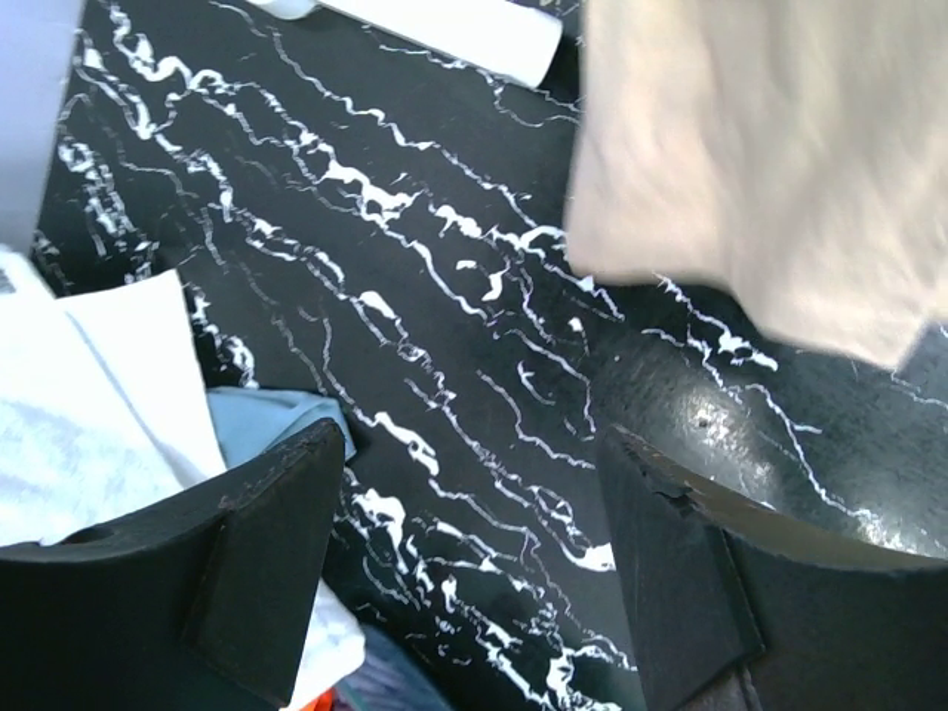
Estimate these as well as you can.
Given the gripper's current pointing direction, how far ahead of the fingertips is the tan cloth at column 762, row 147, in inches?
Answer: roughly 5.2 in
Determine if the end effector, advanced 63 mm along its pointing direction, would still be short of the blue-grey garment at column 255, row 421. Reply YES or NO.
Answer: YES
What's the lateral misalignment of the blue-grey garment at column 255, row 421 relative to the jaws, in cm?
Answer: 14.3 cm left
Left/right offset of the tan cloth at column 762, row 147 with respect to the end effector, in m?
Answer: 0.115 m right
